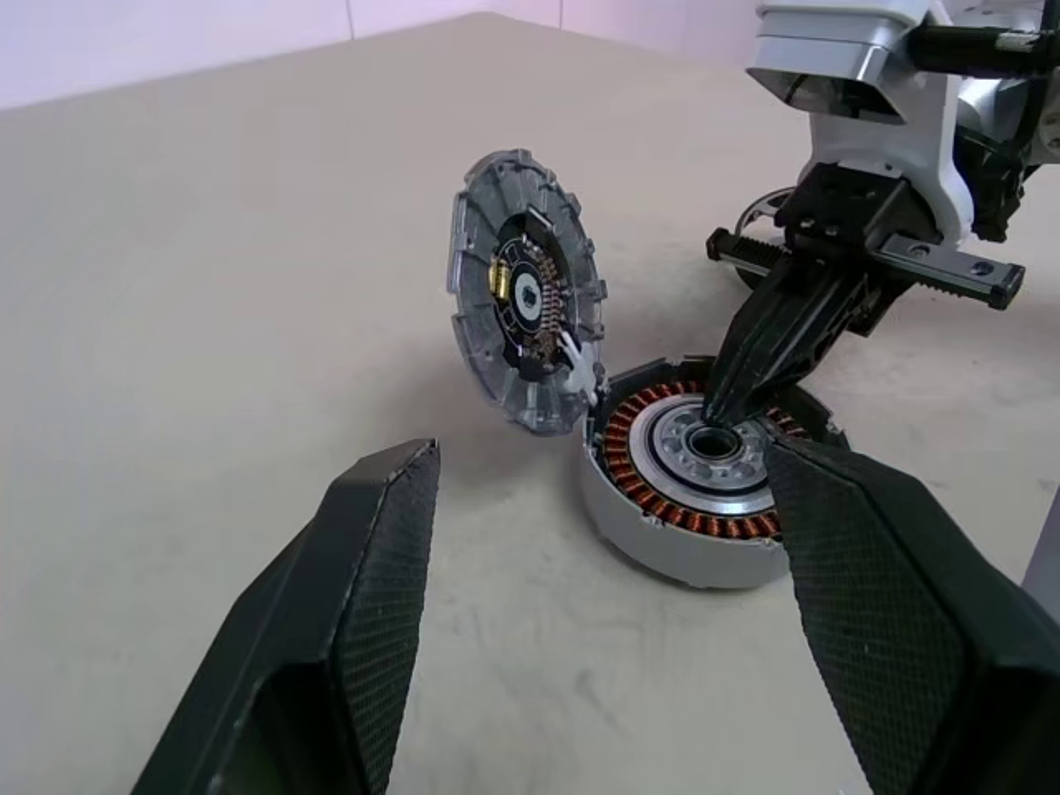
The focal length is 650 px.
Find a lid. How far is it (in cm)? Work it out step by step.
Location: (527, 289)
Edge pixels: (526, 151), (526, 429)
Span in the image = 429 - 151 = 278 px
Physical span ≈ 7.3 cm
Depth = focal length · physical span / span in the image = 650 · 7.3 / 278 = 17.1 cm
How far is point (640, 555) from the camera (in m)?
0.18
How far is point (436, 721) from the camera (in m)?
0.15
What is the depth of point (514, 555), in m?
0.19
